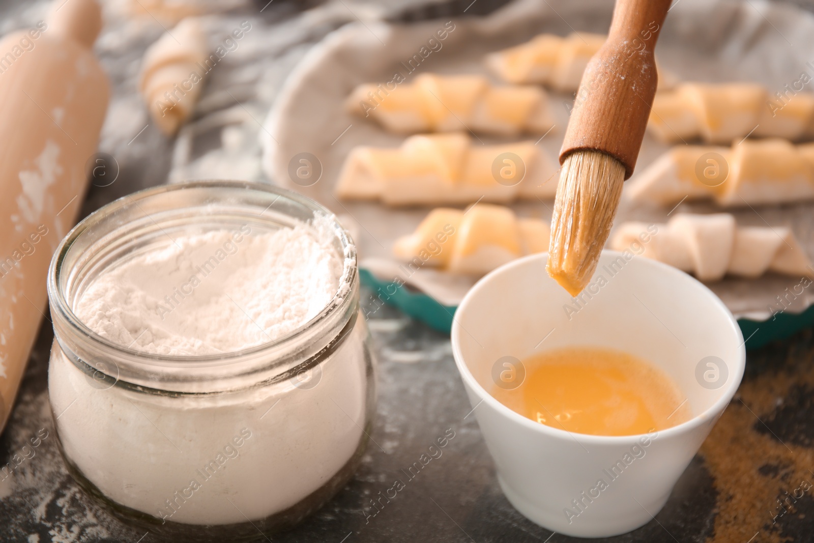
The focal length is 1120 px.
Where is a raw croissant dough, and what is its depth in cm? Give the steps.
Pixel: (447, 172)
Edges: (340, 174), (557, 169)
Span in pixels = √((557 − 340)² + (174 − 169)²) = 217 px
Physical span ≈ 9.7 cm
Depth = focal length × physical span ÷ span in pixels = 1120 × 9.7 ÷ 217 = 50.1 cm
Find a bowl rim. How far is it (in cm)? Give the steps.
Pixel: (592, 437)
Edges: (453, 351), (743, 369)
Span in pixels = √((743 − 453)² + (369 − 351)²) = 291 px
Physical span ≈ 8.4 cm
Depth = focal length × physical span ÷ span in pixels = 1120 × 8.4 ÷ 291 = 32.3 cm
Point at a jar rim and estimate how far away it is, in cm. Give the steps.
Pixel: (206, 358)
Edges: (47, 287), (355, 265)
Span in pixels = √((355 − 47)² + (287 − 265)²) = 309 px
Physical span ≈ 8.8 cm
Depth = focal length × physical span ÷ span in pixels = 1120 × 8.8 ÷ 309 = 31.9 cm
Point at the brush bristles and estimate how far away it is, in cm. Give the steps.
Pixel: (583, 216)
Edges: (565, 289), (598, 152)
Span in pixels = √((598 − 565)² + (289 − 152)²) = 141 px
Physical span ≈ 4.0 cm
Depth = focal length × physical span ÷ span in pixels = 1120 × 4.0 ÷ 141 = 31.8 cm
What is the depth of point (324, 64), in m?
0.561
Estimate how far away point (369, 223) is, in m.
0.492
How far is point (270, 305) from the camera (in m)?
0.333
